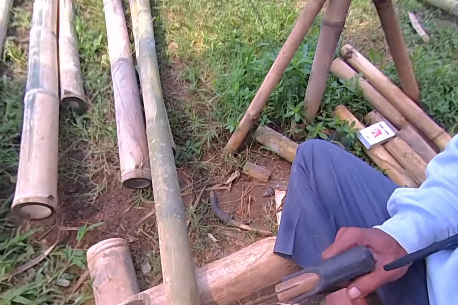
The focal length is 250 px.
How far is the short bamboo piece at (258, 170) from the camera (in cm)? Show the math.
Endpoints: (242, 167), (269, 178)
True size ≈ 9.4 cm
Size in the image = √((269 - 242)² + (178 - 167)²) = 29 px
Depth = focal length × true size / size in the image = 250 × 9.4 / 29 = 81.0 cm
